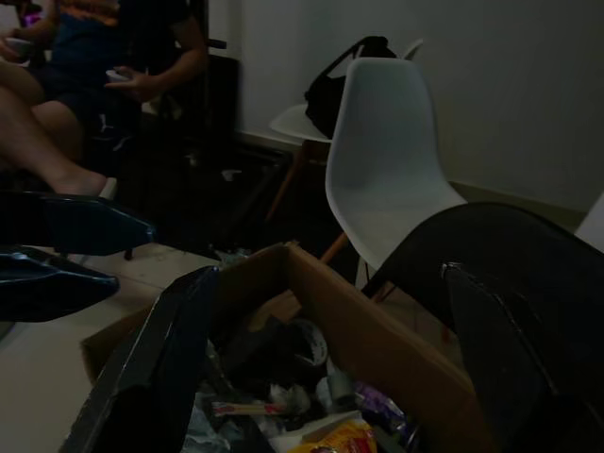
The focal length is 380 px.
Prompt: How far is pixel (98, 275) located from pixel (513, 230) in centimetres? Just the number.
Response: 43.8

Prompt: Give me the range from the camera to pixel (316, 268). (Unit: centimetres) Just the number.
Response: 50.1

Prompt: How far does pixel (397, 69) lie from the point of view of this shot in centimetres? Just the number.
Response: 98.8

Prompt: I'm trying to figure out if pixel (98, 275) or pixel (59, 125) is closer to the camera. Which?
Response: pixel (98, 275)

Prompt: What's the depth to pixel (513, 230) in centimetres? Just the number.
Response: 44.0

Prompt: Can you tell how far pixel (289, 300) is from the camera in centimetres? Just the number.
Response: 50.6

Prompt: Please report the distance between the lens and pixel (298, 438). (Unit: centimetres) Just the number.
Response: 34.4

